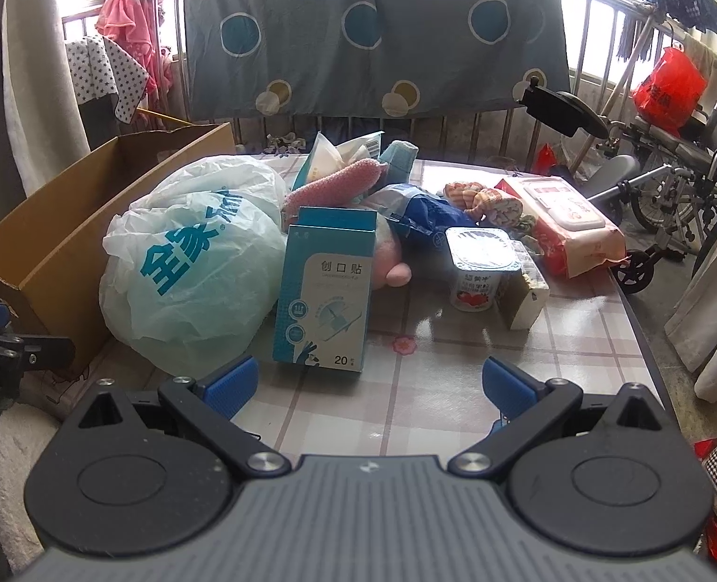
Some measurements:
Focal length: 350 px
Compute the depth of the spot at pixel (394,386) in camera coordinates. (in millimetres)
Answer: 279 mm
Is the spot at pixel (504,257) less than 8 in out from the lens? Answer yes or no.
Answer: no
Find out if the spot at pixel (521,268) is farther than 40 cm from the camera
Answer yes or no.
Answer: no
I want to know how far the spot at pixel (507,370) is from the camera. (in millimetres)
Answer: 114 mm
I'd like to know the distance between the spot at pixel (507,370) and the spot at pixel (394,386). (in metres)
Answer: 0.173 m
